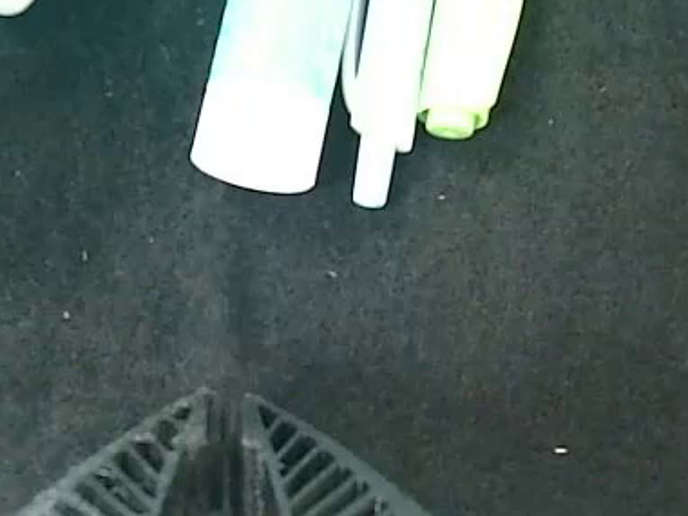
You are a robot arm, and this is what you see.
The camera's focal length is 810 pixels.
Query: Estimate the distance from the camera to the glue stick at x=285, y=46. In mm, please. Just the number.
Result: 134
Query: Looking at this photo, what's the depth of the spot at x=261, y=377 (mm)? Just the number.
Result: 140
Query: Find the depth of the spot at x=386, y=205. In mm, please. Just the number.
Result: 149
